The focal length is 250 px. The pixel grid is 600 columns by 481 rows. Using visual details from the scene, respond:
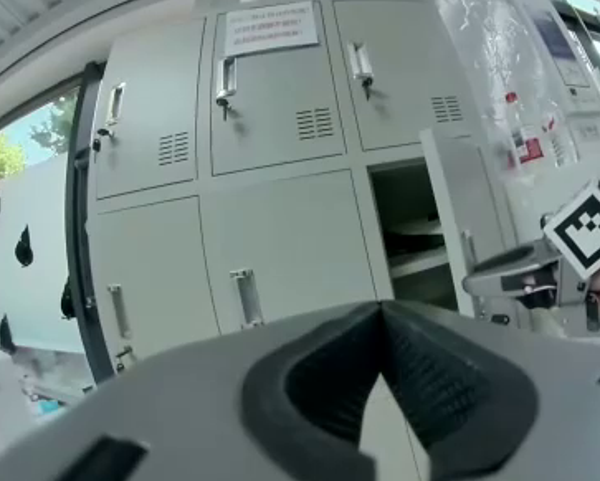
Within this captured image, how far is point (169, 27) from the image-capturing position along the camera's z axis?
486 millimetres

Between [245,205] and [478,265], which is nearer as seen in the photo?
[478,265]

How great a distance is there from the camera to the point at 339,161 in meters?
0.442

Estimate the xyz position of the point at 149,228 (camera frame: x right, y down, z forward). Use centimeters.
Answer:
(-29.5, -1.2, 48.9)

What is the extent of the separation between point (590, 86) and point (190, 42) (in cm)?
210.8

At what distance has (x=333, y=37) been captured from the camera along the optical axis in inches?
17.22

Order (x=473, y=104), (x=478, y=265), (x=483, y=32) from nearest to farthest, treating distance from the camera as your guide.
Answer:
1. (x=478, y=265)
2. (x=473, y=104)
3. (x=483, y=32)

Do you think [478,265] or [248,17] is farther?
[248,17]

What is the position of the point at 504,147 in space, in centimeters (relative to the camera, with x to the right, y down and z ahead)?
(50.6, -21.7, 45.3)

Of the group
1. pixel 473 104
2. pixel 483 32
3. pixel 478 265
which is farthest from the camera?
pixel 483 32

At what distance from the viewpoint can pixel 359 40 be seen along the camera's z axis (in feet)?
1.412

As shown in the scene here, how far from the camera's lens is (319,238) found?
0.448 metres

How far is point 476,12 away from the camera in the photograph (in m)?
0.446

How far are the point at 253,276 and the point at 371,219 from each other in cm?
23.1

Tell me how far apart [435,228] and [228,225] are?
0.489m

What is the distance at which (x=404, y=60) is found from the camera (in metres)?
0.420

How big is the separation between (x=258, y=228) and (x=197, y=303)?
0.589 feet

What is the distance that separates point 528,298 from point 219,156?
540 millimetres

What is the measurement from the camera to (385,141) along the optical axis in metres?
0.430

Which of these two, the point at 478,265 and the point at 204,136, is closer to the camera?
the point at 478,265

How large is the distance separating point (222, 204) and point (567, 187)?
2.333ft

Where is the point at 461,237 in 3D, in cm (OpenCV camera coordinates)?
(19.6, 0.4, 26.7)

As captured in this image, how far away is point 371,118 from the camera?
1.420ft
